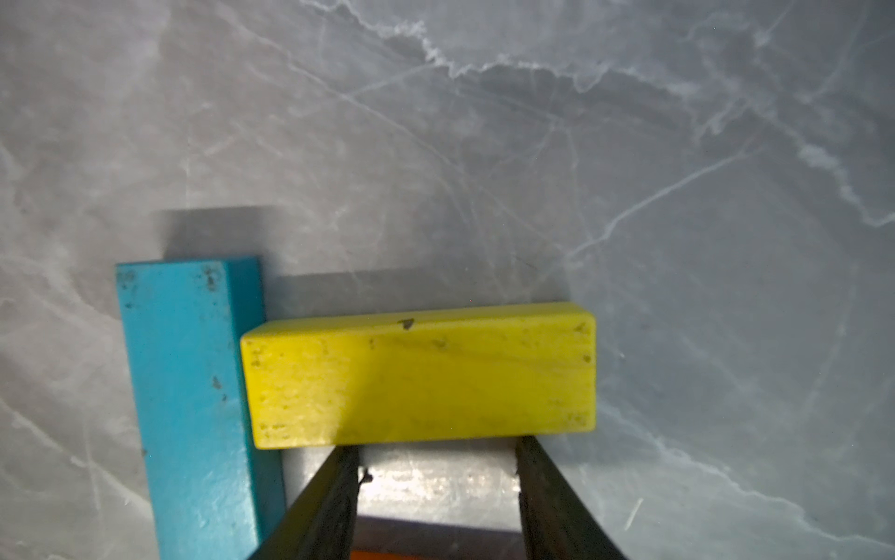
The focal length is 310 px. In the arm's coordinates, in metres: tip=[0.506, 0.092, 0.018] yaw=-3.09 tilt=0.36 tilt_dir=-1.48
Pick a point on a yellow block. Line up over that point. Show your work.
Yellow block: pixel (421, 374)
Going straight down, the gripper lands at: (440, 445)
Error right in the image: about -0.005 m
Error up in the image: about 0.027 m
Image right, in the arm's axes = (cos(yaw), sin(yaw)) = (cos(-3.09), sin(-3.09)) = (-0.999, -0.052)
Image up, in the arm's axes = (-sin(yaw), cos(yaw)) = (0.052, -0.999)
Move = error right * image right + error up * image up = -0.005 * (-0.999, -0.052) + 0.027 * (0.052, -0.999) = (0.006, -0.027) m
Target = tip + move = (0.506, 0.092) + (0.006, -0.027) = (0.512, 0.065) m
Length of the move = sqrt(0.006^2 + (-0.027)^2) = 0.028 m
Lined up to begin with (within 0.02 m)? 0.028 >= 0.02, so no
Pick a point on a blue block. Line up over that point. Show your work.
Blue block: pixel (189, 388)
Going straight down, the gripper lands at: (440, 445)
Error right in the image: about -0.065 m
Error up in the image: about 0.023 m
Image right, in the arm's axes = (cos(yaw), sin(yaw)) = (cos(-3.09), sin(-3.09)) = (-0.999, -0.052)
Image up, in the arm's axes = (-sin(yaw), cos(yaw)) = (0.052, -0.999)
Move = error right * image right + error up * image up = -0.065 * (-0.999, -0.052) + 0.023 * (0.052, -0.999) = (0.066, -0.020) m
Target = tip + move = (0.506, 0.092) + (0.066, -0.020) = (0.572, 0.072) m
Length of the move = sqrt(0.066^2 + (-0.020)^2) = 0.069 m
Lined up to begin with (within 0.02 m)? 0.069 >= 0.02, so no
